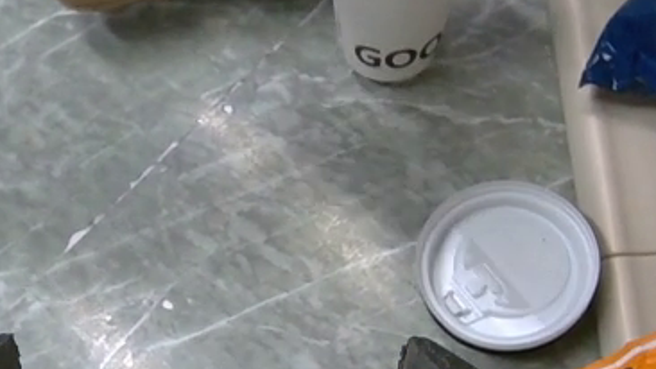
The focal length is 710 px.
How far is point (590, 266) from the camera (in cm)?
36.4
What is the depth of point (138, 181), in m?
0.50
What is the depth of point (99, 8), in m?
0.49
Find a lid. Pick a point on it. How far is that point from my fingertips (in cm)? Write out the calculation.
Where the fingertips would meet: pixel (209, 354), depth ≈ 14.9 cm
Lid: pixel (506, 253), depth ≈ 38.7 cm
Ahead = object depth − fingertip depth = 38.7 − 14.9 = 23.8 cm
Right of the fingertips ≈ 15.4 cm
Down from the fingertips ≈ -2.6 cm
Total distance = √(ahead² + right² + down²) = √(23.8² + 15.4² + (-2.6)²) = 28.5 cm
